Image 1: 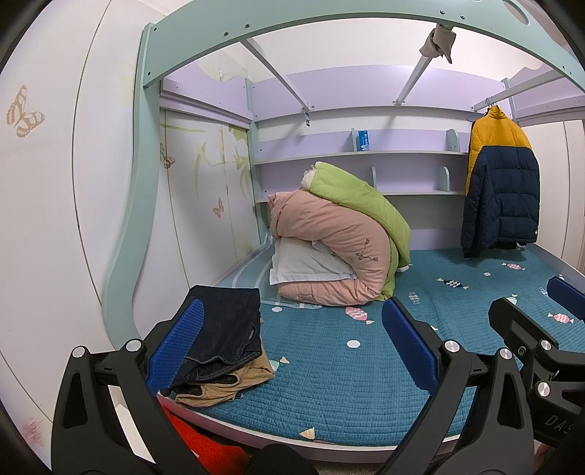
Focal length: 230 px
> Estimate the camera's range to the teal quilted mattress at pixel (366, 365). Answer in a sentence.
Its depth is about 531 mm.
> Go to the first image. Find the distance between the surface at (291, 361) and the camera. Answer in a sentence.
The depth is 589 mm.
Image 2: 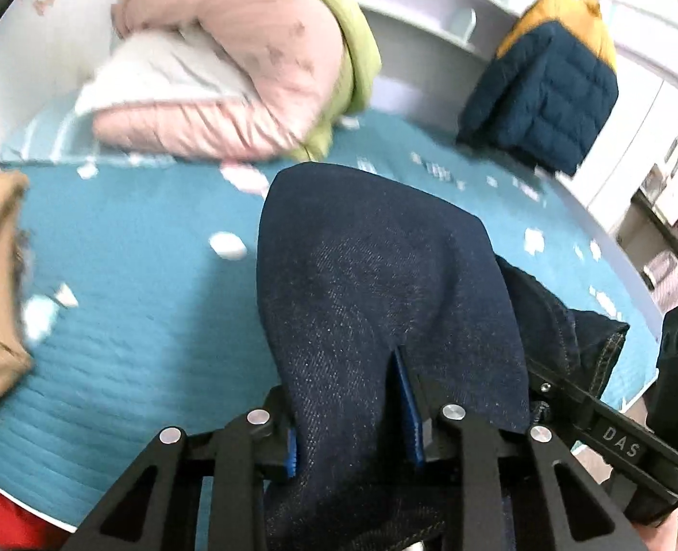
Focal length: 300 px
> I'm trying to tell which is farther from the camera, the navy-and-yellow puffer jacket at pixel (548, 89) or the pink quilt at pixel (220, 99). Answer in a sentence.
The navy-and-yellow puffer jacket is the more distant one.
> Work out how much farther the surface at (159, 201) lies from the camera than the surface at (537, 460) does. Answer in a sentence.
Depth difference is 321 mm.
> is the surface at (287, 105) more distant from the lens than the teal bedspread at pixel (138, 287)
Yes
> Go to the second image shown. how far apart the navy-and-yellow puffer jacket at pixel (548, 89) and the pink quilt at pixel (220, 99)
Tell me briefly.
Straight line: 967 mm.
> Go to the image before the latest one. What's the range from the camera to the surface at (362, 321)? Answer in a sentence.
The surface at (362, 321) sits about 734 mm away.
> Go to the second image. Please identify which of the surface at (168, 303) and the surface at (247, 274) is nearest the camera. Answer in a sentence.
The surface at (168, 303) is closest.
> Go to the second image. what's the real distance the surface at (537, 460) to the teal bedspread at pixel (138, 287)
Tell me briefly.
Roughly 352 mm in a straight line.
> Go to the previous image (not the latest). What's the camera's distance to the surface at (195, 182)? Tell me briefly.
Approximately 857 mm.
